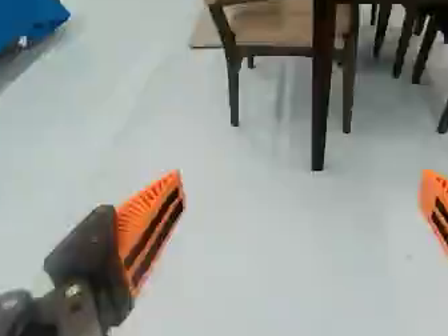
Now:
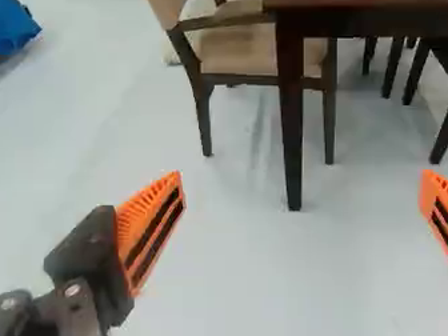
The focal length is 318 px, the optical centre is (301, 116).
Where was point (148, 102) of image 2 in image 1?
[176, 80]
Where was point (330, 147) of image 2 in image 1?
[347, 117]
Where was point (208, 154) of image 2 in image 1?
[235, 123]
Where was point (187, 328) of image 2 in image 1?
[228, 263]
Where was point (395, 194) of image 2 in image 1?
[407, 157]
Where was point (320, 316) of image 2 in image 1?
[344, 254]
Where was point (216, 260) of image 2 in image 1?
[250, 210]
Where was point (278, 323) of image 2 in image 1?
[307, 259]
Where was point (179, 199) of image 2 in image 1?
on the gripper
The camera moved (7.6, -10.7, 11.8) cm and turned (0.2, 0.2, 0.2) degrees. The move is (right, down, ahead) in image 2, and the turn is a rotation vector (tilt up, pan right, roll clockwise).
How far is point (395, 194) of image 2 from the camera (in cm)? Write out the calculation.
In image 1: (407, 157)
Lens distortion: small
Corrected for the turn = (407, 157) rotated by (-0.2, -0.2, -0.2) degrees = (406, 158)
Parallax in y = 158 − 194 = -36 px
Pixels from centre = 158 − 116 = 42 px
Depth = (focal length × move down − pixels from centre × move ahead) ÷ parallax = (318 × (-10.7) − 42 × 11.8) ÷ (-36) = (-3402.6 − 495.6) ÷ (-36) = -3898.2 ÷ (-36) = 108.3 cm
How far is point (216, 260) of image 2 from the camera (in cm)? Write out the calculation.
In image 1: (250, 210)
Lens distortion: small
Corrected for the turn = (250, 210) rotated by (-0.2, -0.2, -0.2) degrees = (249, 211)
Parallax in y = 211 − 260 = -49 px
Pixels from centre = 211 − 116 = 95 px
Depth = (focal length × move down − pixels from centre × move ahead) ÷ parallax = (318 × (-10.7) − 95 × 11.8) ÷ (-49) = (-3402.6 − 1121) ÷ (-49) = -4523.6 ÷ (-49) = 92.3 cm
